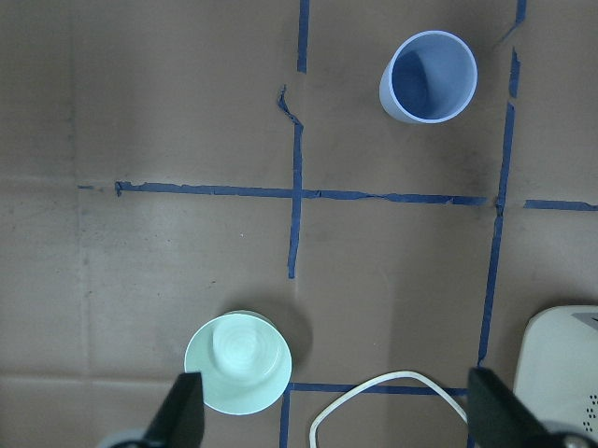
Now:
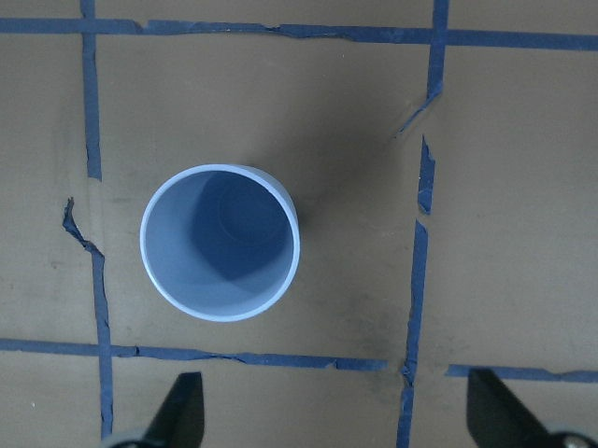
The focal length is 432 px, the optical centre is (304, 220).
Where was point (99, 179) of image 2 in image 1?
[304, 73]
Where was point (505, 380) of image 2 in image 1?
[561, 210]
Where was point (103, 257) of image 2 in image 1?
[302, 126]
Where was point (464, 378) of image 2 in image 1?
[536, 209]
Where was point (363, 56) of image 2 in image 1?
out of view
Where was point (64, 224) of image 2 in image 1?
[278, 103]
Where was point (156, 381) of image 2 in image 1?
[331, 215]
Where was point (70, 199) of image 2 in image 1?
[284, 85]
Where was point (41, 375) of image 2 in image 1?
[251, 212]
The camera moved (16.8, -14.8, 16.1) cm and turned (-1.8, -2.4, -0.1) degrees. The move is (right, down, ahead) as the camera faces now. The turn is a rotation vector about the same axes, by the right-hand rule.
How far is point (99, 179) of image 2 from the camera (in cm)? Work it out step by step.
In image 1: (304, 73)
Lens distortion: small
Corrected for the turn = (304, 73) rotated by (1.8, 2.4, 0.1) degrees = (322, 58)
Disparity in x = 322 − 99 = 223 px
Pixels from centre = 322 − 304 = 18 px
Depth = (focal length × move right − pixels from centre × move ahead) / disparity = (432 × 16.8 − 18 × 16.1) / 223 = (7257.6 − 289.8) / 223 = 6967.8 / 223 = 31.2 cm
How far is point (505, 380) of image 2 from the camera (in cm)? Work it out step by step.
In image 1: (561, 210)
Lens distortion: small
Corrected for the turn = (561, 210) rotated by (1.8, 2.4, 0.1) degrees = (587, 196)
Disparity in y = 196 − 380 = -184 px
Pixels from centre = 196 − 220 = -24 px
Depth = (focal length × move down − pixels from centre × move ahead) / disparity = (432 × (-14.8) − (-24) × 16.1) / (-184) = (-6393.6 − (-386.4)) / (-184) = -6007.2 / (-184) = 32.6 cm
